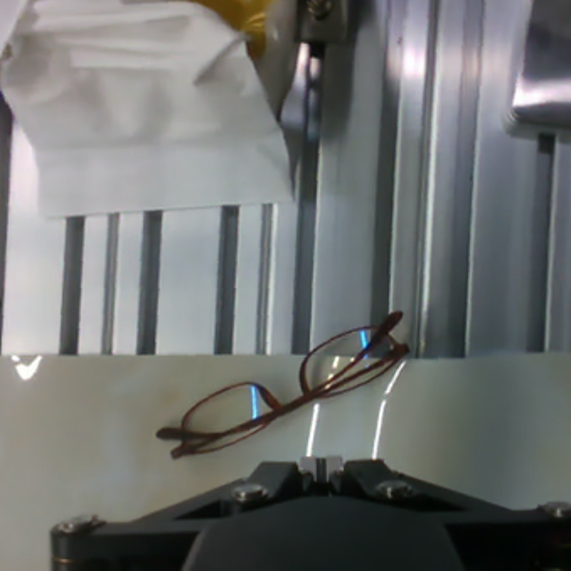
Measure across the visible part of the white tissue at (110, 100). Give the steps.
Physical size ≈ 12.3 cm
Edge pixels: (12, 107), (263, 91)
Size in pixels = √((263 − 12)² + (107 − 91)²) = 252 px
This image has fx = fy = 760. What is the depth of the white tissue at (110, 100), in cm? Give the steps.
Depth = focal length × physical size / size in pixels = 760 × 12.3 / 252 = 37.1 cm
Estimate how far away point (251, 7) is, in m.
0.359
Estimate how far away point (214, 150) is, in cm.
38.3
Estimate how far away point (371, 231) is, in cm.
38.8
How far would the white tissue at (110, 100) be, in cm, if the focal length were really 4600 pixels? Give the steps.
Depth = focal length × physical size / size in pixels = 4600 × 12.3 / 252 = 224.5 cm
